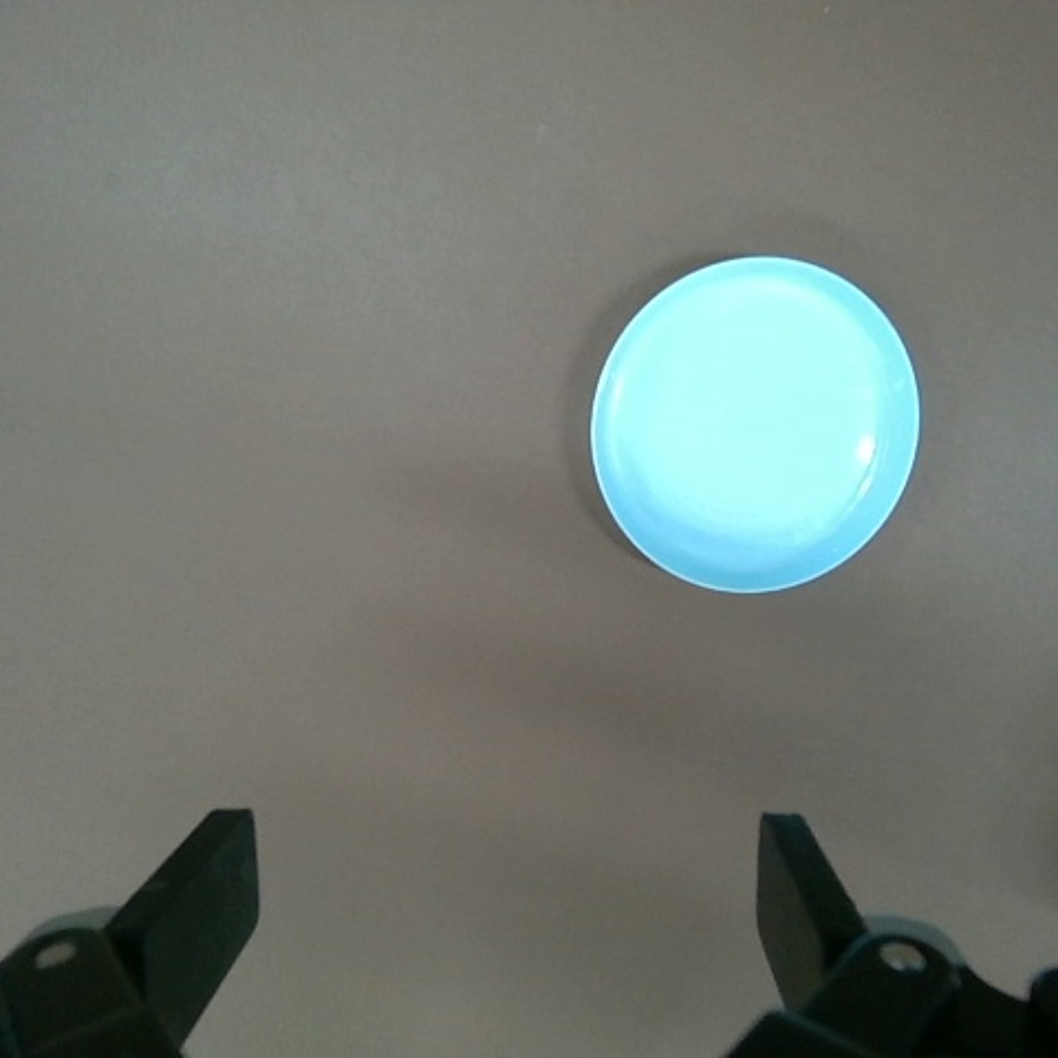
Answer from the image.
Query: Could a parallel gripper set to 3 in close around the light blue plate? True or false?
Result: False
